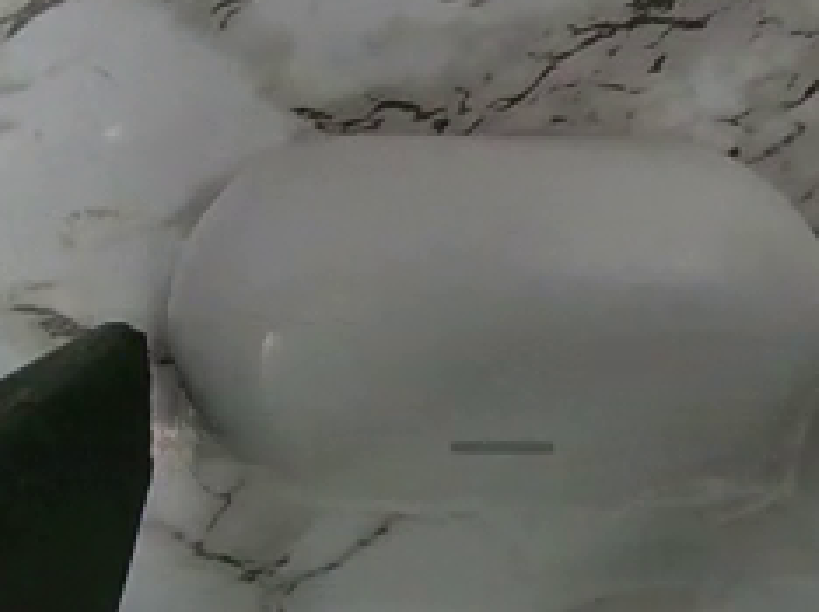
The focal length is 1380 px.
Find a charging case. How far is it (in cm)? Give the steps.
Pixel: (411, 319)
Edges: (502, 138), (502, 505)
Span in the image = 505 - 138 = 367 px
Real span ≈ 3.7 cm
Depth = focal length · real span / span in the image = 1380 · 3.7 / 367 = 13.9 cm
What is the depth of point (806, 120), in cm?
15.0
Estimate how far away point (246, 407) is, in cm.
13.5
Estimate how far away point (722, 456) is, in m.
0.139
